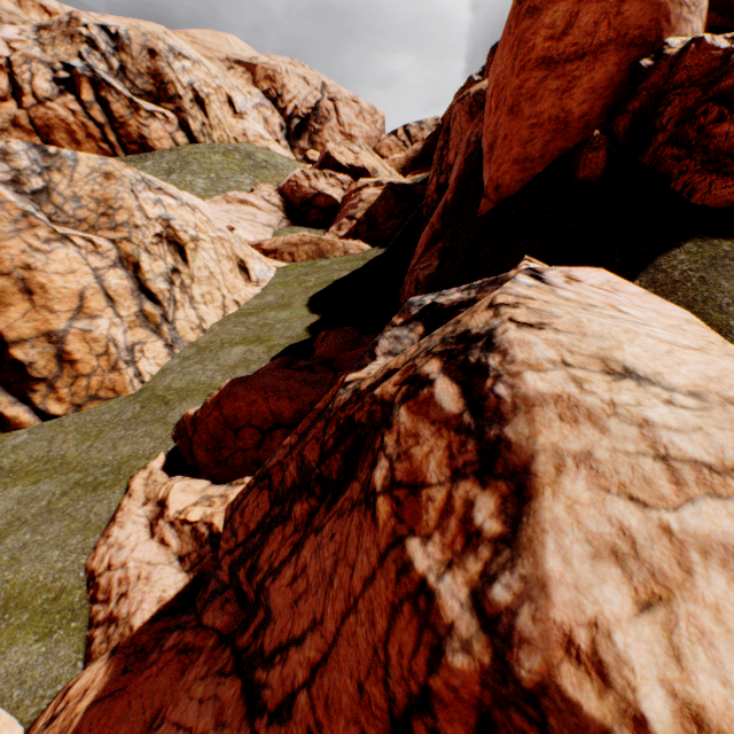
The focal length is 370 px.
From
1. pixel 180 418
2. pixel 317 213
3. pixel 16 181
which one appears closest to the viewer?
pixel 180 418

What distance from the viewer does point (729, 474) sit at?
149 centimetres

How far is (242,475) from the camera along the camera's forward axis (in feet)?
26.0

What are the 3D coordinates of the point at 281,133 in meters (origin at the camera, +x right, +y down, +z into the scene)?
(-15.13, -41.34, 65.00)

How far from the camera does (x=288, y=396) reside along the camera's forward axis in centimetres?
824

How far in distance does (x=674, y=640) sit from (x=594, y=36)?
31.3 ft

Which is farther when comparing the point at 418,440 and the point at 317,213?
the point at 317,213

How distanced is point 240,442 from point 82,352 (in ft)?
22.2

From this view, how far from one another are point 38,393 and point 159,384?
3158 mm

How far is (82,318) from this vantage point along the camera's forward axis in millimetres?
11430

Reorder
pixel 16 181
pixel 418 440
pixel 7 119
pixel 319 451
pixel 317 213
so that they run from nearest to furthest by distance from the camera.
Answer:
1. pixel 418 440
2. pixel 319 451
3. pixel 16 181
4. pixel 317 213
5. pixel 7 119

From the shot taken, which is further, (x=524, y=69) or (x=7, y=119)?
(x=7, y=119)

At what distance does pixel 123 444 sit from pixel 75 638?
4.70 meters

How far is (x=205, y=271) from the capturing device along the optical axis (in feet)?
51.1

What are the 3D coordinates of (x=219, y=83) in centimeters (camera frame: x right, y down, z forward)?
(-2121, -4085, 5281)

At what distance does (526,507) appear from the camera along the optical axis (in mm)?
1559

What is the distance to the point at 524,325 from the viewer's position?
2.23 metres

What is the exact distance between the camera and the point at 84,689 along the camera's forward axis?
4.76 metres

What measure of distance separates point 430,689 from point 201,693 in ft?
9.52

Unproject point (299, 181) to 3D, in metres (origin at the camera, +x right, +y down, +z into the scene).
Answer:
(-5.73, -15.81, 31.33)

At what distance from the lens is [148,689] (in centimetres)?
396

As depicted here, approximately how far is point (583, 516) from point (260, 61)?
8375 cm

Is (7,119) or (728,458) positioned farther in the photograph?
(7,119)
